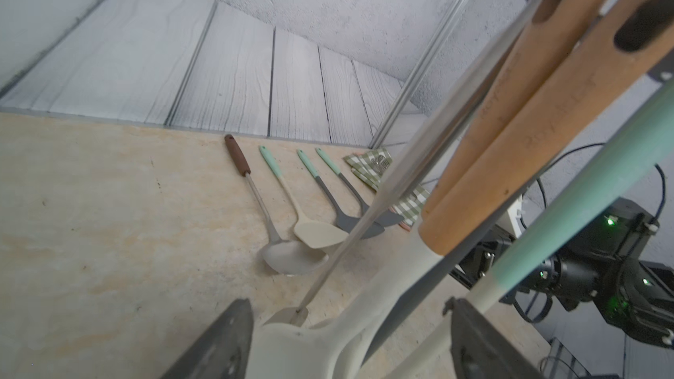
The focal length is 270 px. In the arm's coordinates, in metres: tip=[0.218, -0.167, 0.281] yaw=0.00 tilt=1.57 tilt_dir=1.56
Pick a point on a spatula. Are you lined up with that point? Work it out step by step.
Spatula: pixel (321, 235)
Going straight down, the gripper lands: below the picture
Error right in the picture ≈ 0.086 m
Error up in the picture ≈ 0.297 m
Picture right, in the arm's axes = (cos(yaw), sin(yaw)) = (cos(0.00), sin(0.00)) = (1.000, 0.000)
Picture up, in the arm's axes = (-sin(yaw), cos(yaw)) = (0.000, 1.000)
Move = error right * picture right + error up * picture up = 0.086 * (1.000, 0.000) + 0.297 * (0.000, 1.000) = (0.086, 0.297) m
Goal = tip + move = (0.218, -0.167) + (0.086, 0.297) = (0.304, 0.130) m
Length of the move = sqrt(0.086^2 + 0.297^2) = 0.309 m
Lined up (within 0.02 m)? 0.309 >= 0.02, so no
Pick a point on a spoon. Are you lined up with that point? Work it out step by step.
Spoon: pixel (289, 256)
Going straight down, the gripper lands: below the picture
Error right in the picture ≈ 0.044 m
Error up in the picture ≈ 0.253 m
Picture right, in the arm's axes = (cos(yaw), sin(yaw)) = (cos(0.00), sin(0.00)) = (1.000, 0.000)
Picture up, in the arm's axes = (-sin(yaw), cos(yaw)) = (0.000, 1.000)
Move = error right * picture right + error up * picture up = 0.044 * (1.000, 0.000) + 0.253 * (0.000, 1.000) = (0.044, 0.253) m
Goal = tip + move = (0.218, -0.167) + (0.044, 0.253) = (0.262, 0.086) m
Length of the move = sqrt(0.044^2 + 0.253^2) = 0.257 m
Lined up (within 0.02 m)? 0.257 >= 0.02, so no
